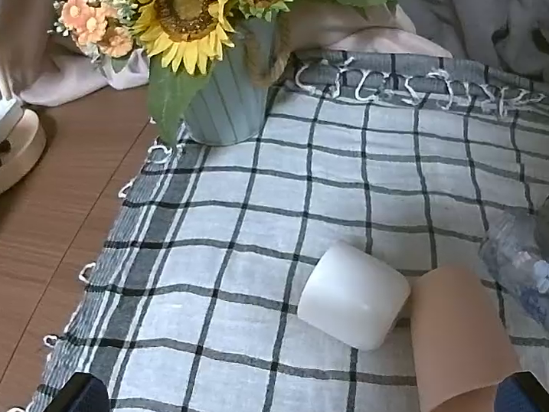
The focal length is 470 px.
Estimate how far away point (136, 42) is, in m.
0.343
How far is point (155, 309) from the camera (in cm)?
37.8
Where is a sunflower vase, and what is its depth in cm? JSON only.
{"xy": [222, 97], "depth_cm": 46.2}
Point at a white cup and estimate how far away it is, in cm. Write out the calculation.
Location: (353, 295)
Opposite edges: (310, 273), (396, 321)
Size in the image = sqrt((396 - 310)**2 + (321 - 273)**2) = 98 px
Physical size ~ 6.7 cm
Distance = focal length * physical size / size in the image = 470 * 6.7 / 98 = 32.1 cm
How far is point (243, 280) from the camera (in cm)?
39.4
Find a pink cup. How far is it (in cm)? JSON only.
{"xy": [456, 358], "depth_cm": 27.3}
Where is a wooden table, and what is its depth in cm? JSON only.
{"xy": [1, 305], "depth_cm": 39.1}
